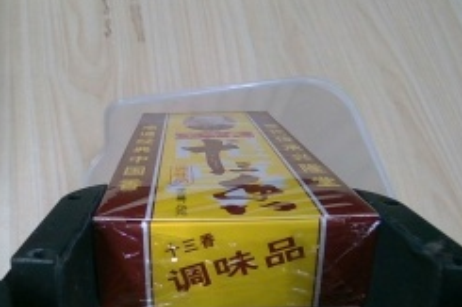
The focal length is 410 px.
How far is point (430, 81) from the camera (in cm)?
34.3
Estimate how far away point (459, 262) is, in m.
0.07
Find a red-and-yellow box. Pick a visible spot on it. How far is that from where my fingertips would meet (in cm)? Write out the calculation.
Where the fingertips would meet: at (218, 208), depth: about 11.2 cm
Red-and-yellow box: at (234, 228), depth: about 8.0 cm
Forward = object depth - fingertip depth = 8.0 - 11.2 = -3.2 cm
Right of the fingertips: about 0.1 cm
Down from the fingertips: about 0.2 cm
Total distance = sqrt(forward^2 + right^2 + down^2) = sqrt((-3.2)^2 + 0.1^2 + 0.2^2) = 3.2 cm
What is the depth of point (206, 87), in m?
0.31
